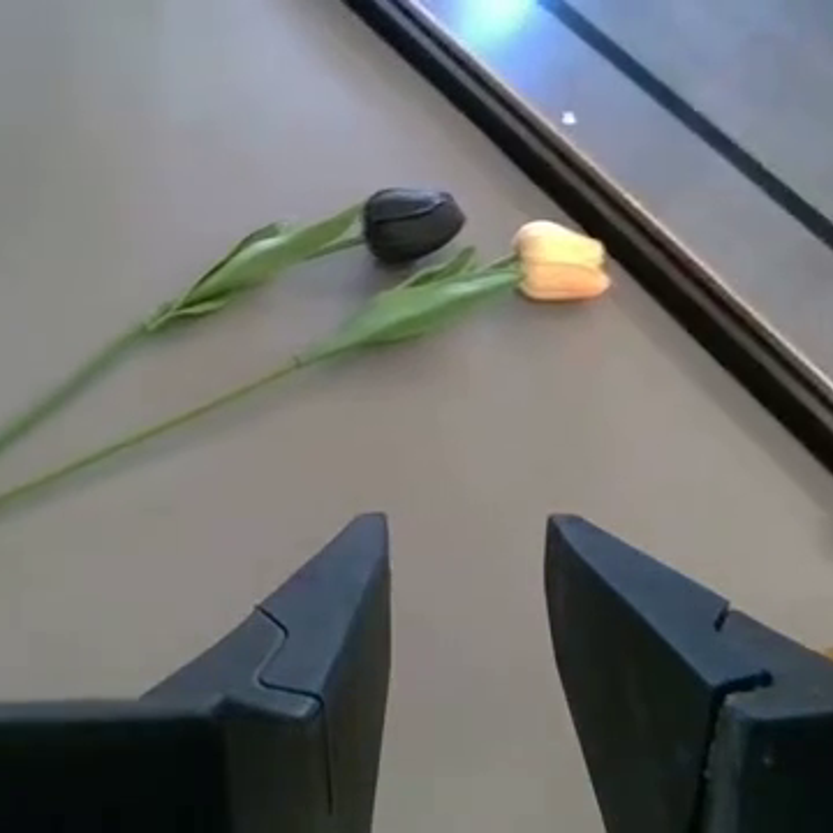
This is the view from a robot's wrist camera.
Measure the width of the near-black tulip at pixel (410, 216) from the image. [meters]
Looks like 0.031 m.
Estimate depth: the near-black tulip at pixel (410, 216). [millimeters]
Maybe 341 mm.
